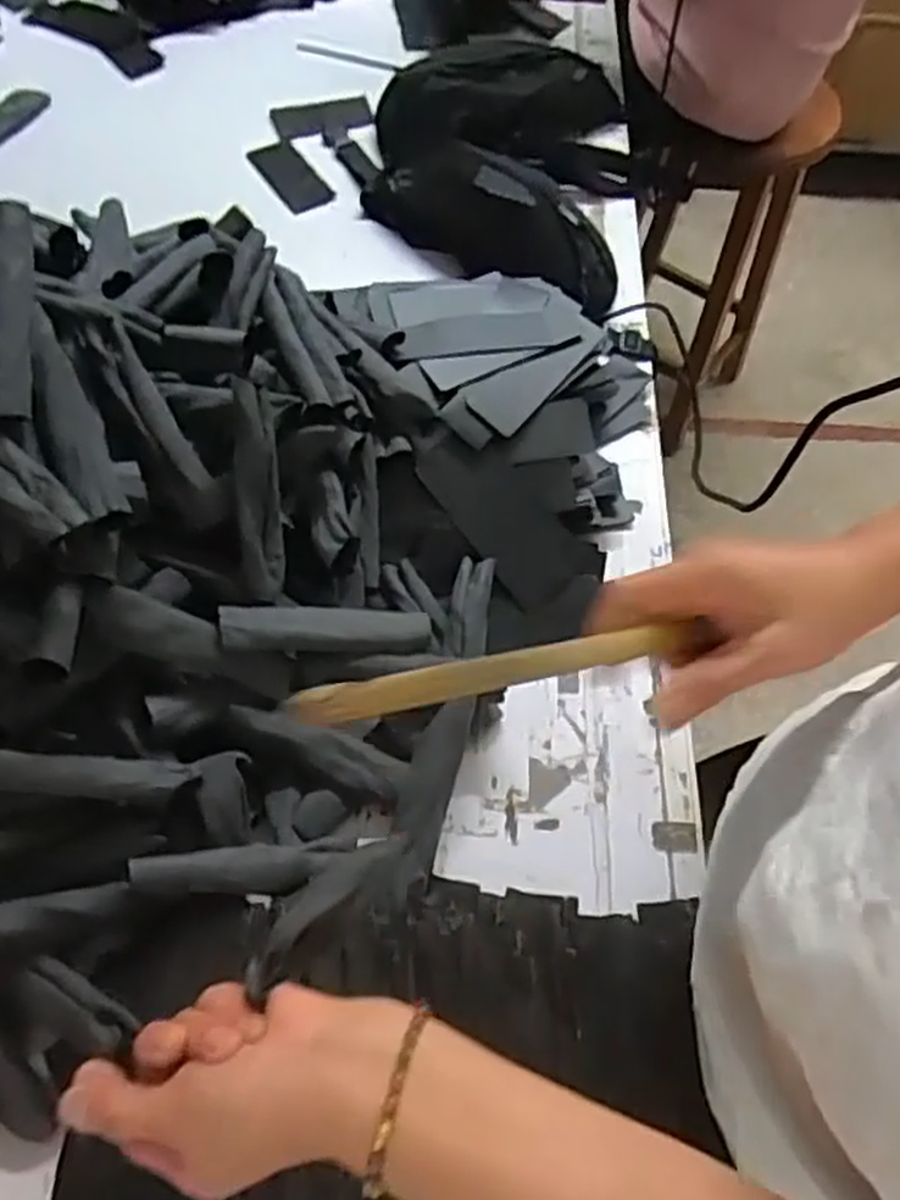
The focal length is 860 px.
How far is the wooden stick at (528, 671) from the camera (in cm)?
34.7
